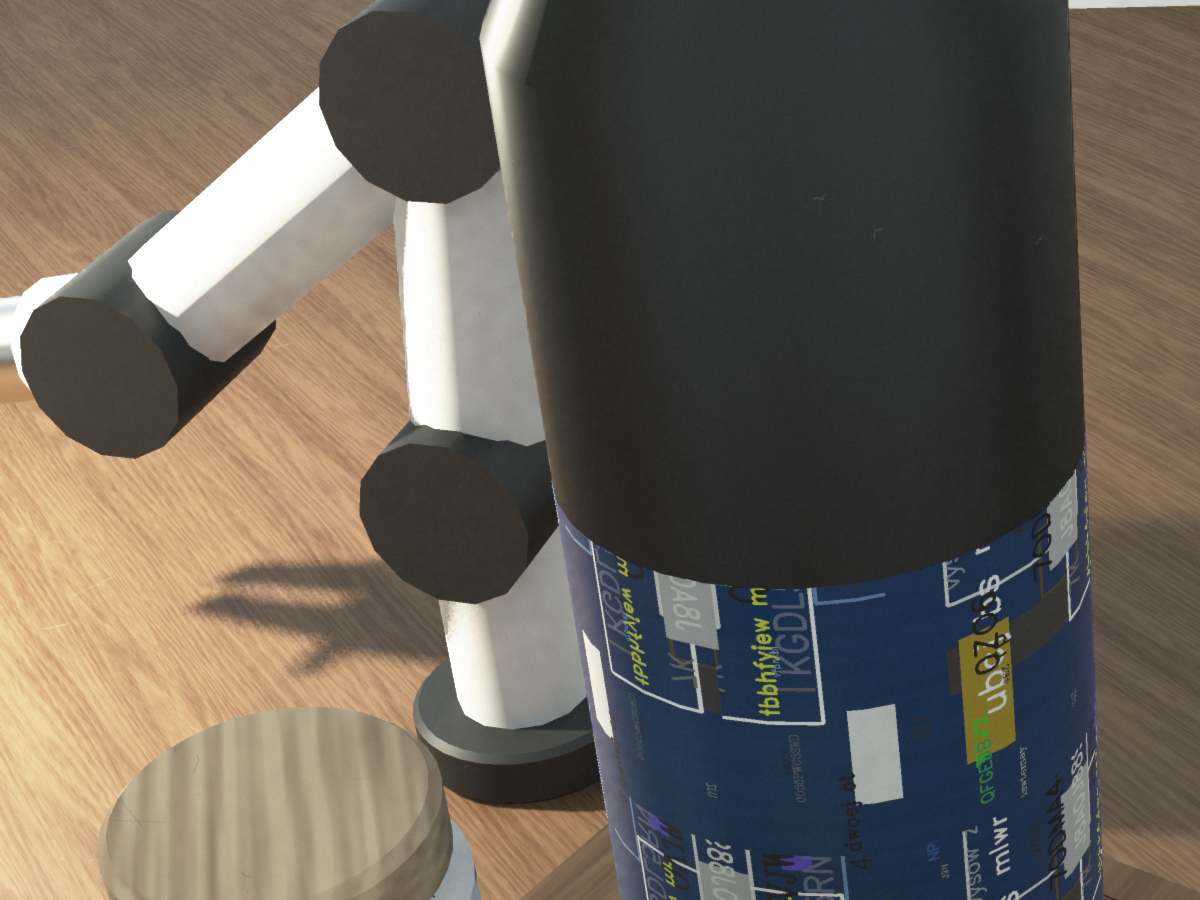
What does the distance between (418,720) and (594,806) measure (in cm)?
11.7

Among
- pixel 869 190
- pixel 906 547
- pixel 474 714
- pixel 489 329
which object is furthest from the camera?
pixel 474 714

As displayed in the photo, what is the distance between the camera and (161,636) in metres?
1.587

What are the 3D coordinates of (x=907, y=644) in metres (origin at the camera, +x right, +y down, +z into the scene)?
(0.047, 0.030, 0.373)

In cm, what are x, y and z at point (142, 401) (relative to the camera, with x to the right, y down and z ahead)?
(-24.9, -2.6, 132.7)

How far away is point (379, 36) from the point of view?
1163 mm

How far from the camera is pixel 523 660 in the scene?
1.364m

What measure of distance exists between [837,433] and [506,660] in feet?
3.350

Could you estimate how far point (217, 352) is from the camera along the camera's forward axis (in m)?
1.334

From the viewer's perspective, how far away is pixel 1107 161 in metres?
2.032

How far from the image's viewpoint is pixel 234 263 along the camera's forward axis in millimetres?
1280

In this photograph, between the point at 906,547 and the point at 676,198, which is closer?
the point at 676,198

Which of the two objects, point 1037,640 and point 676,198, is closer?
point 676,198

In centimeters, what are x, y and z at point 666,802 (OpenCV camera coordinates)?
(1.1, 5.8, 40.2)

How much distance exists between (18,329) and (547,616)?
340 millimetres

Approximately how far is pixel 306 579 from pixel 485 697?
0.281 meters

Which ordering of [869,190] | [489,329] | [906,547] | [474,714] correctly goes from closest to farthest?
[869,190] < [906,547] < [489,329] < [474,714]

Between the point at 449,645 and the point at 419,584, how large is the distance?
2.75 inches

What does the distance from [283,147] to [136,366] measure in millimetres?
156

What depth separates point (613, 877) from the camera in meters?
0.556

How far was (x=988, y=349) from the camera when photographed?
35.6cm

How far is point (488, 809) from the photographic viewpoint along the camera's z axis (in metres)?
1.383
